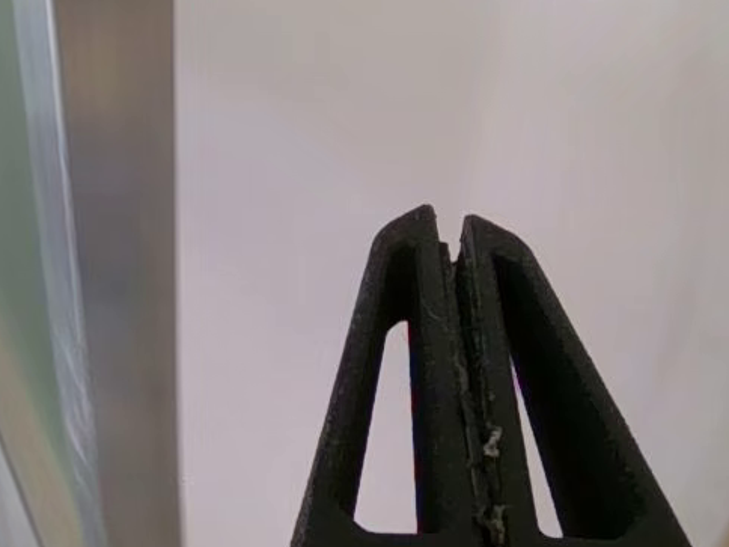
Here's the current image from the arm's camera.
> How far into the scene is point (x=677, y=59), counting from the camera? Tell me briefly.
Point (x=677, y=59) sits about 41.7 centimetres away.
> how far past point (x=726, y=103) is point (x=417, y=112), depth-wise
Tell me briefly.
Something like 11.9 centimetres.
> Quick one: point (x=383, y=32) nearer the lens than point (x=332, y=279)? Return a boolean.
True
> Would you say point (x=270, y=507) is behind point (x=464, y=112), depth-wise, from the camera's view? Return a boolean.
True
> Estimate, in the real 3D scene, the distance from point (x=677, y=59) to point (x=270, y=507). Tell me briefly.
The distance is about 54.3 centimetres.
